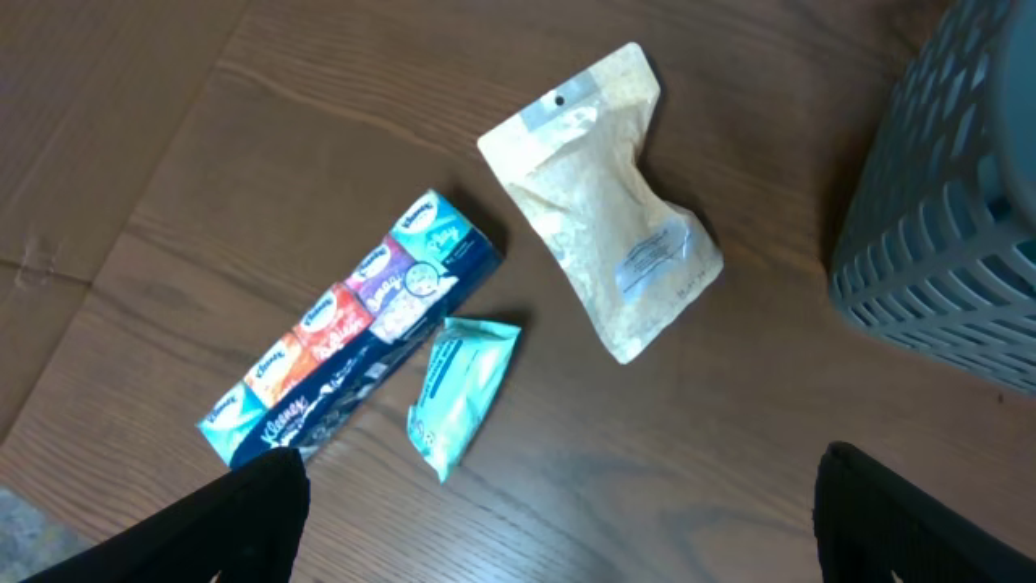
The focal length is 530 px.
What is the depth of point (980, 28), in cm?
24.9
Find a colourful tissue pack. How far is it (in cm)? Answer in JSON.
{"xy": [373, 318], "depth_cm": 40.3}
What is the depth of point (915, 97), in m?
0.323
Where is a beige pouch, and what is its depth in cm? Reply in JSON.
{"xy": [632, 245], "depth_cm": 39.9}
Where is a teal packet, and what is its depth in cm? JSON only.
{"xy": [473, 347], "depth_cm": 39.5}
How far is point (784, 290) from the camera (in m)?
0.420
